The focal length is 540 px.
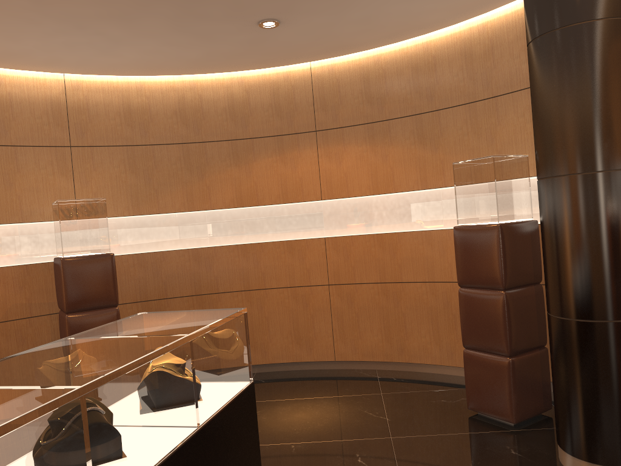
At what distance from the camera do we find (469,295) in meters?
4.17

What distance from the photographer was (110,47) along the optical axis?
4.75m

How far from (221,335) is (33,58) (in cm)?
384

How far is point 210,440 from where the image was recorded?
2.19m

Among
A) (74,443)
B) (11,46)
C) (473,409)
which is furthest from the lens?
(11,46)

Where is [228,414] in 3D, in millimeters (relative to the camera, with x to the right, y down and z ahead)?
(-364, 802, 2383)

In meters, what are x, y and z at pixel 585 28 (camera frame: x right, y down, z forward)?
(1.52, -1.13, 2.98)

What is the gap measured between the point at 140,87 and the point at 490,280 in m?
4.08

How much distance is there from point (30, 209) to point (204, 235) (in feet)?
5.64

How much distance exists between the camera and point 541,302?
161 inches

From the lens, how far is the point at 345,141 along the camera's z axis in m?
5.69

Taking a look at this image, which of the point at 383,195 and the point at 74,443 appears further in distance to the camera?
the point at 383,195

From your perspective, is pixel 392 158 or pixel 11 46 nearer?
pixel 11 46

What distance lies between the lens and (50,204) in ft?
17.6

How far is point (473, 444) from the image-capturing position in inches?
146

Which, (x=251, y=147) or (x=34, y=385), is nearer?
(x=34, y=385)

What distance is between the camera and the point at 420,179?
5.33m

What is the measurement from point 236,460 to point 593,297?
213 centimetres

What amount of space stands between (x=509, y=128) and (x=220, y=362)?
349 cm

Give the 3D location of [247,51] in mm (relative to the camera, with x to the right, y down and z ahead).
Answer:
(-610, -1742, 5177)

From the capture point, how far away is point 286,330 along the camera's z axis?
593 cm

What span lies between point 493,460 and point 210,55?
421cm

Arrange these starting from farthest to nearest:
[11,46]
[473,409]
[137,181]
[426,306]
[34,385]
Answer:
1. [137,181]
2. [426,306]
3. [11,46]
4. [473,409]
5. [34,385]
